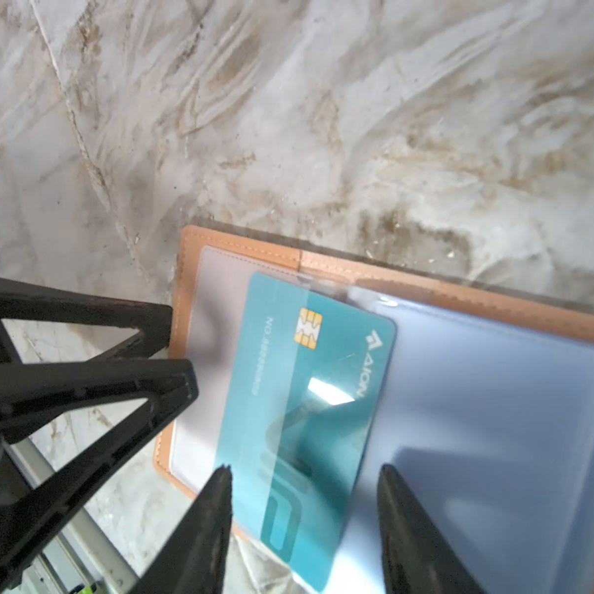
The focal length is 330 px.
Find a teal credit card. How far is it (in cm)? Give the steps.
Position in the image: (313, 351)
Edges: (261, 540), (325, 297)
Apparent size = √((325 − 261)² + (540 − 297)²) = 251 px
Real size ≈ 8.4 cm
Depth = focal length × real size / apparent size = 330 × 8.4 / 251 = 11.0 cm
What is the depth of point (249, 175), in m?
0.128
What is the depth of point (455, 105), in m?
0.091
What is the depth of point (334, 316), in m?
0.102
